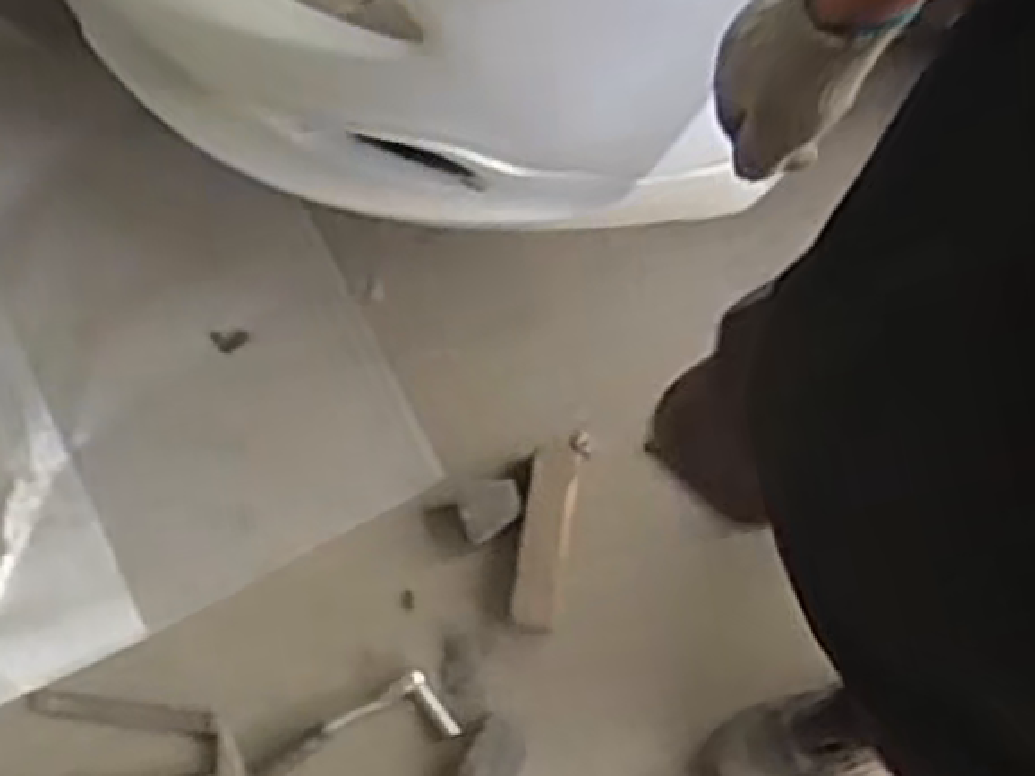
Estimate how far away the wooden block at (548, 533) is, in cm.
145.8
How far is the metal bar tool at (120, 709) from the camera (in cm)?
141.0
